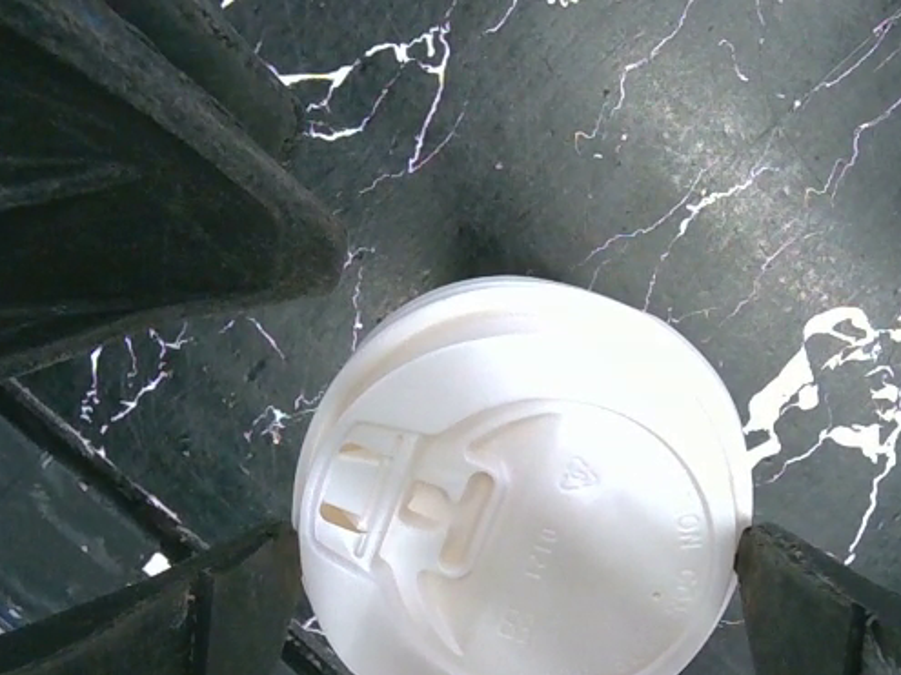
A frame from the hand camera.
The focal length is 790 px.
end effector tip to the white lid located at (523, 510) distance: 1 cm
